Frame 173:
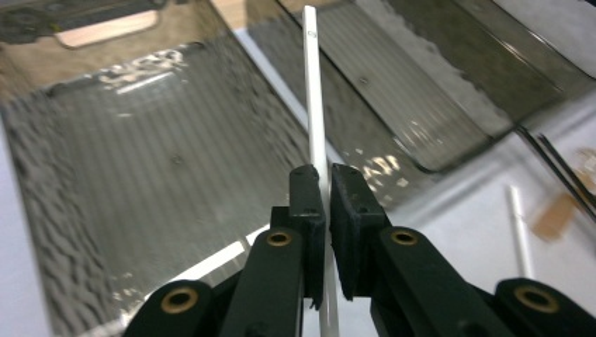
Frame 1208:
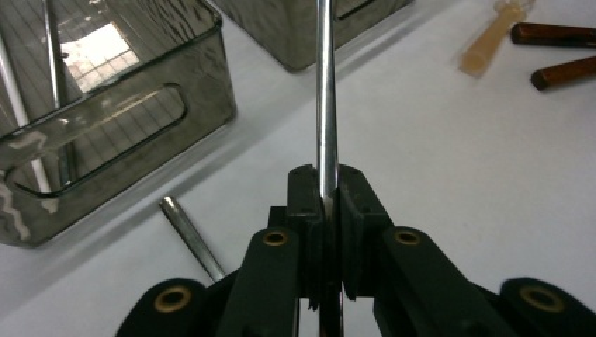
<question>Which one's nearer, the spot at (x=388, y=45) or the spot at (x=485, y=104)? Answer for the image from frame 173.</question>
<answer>Going with the spot at (x=485, y=104).</answer>
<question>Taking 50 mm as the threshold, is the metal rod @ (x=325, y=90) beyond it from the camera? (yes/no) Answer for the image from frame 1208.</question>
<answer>yes</answer>
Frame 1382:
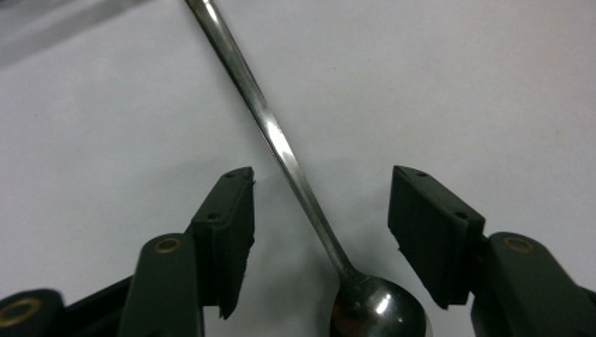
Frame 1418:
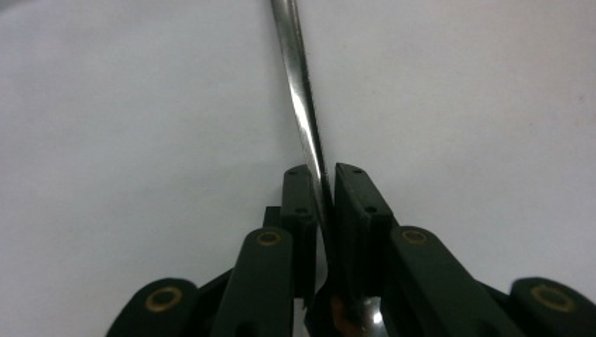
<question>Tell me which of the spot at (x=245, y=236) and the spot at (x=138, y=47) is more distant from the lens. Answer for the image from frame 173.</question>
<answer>The spot at (x=138, y=47) lies farther out.</answer>
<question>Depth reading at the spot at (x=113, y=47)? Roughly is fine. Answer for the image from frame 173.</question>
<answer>283 mm or so.</answer>
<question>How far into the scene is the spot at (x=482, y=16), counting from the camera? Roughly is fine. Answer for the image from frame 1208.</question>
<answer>About 270 mm.</answer>
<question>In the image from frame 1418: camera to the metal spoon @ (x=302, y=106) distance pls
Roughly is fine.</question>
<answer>Its depth is about 109 mm.</answer>
